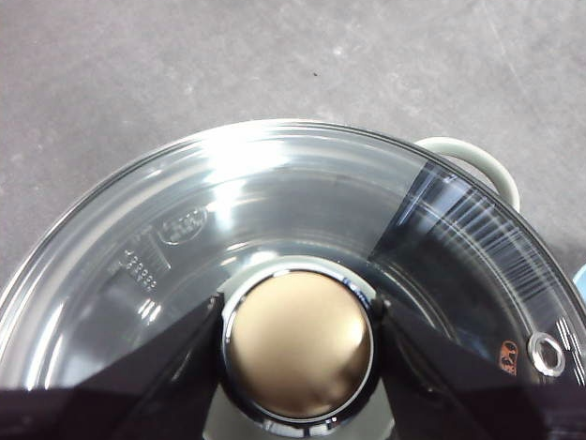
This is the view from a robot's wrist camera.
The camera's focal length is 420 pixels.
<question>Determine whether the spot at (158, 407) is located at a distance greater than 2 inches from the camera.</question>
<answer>yep</answer>
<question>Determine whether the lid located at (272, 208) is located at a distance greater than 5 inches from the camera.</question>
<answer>yep</answer>
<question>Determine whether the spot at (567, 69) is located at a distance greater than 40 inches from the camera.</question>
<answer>nope</answer>
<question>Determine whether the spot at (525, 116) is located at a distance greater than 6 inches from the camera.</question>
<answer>yep</answer>
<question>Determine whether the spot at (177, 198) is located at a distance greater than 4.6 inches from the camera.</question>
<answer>yep</answer>
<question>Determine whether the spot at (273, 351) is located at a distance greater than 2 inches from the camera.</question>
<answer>yep</answer>
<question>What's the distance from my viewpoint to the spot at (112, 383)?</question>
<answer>3.2 inches</answer>
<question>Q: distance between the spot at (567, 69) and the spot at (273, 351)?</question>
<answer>18.2 inches</answer>
